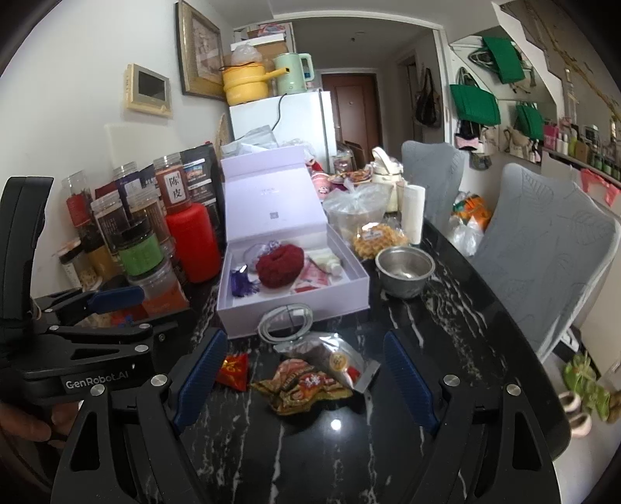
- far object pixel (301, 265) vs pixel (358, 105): pixel (358, 105)
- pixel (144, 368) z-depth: 8.6 centimeters
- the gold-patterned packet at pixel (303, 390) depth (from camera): 21.3 centimeters
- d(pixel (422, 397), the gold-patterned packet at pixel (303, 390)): 16.9 centimeters
